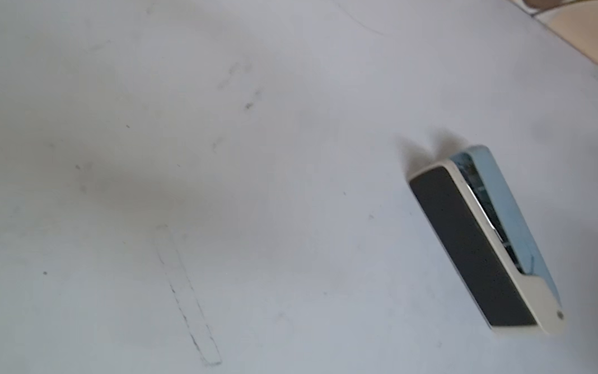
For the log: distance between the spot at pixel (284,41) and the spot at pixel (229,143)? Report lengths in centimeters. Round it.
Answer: 10 centimeters.
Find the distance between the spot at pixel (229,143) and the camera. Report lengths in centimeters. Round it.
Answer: 27 centimeters.
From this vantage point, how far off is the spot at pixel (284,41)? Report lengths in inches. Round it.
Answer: 13 inches.
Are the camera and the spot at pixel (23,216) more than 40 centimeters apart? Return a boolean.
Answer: False
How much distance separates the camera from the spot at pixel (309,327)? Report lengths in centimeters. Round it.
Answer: 26 centimeters.
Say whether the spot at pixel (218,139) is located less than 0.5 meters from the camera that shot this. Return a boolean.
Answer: True
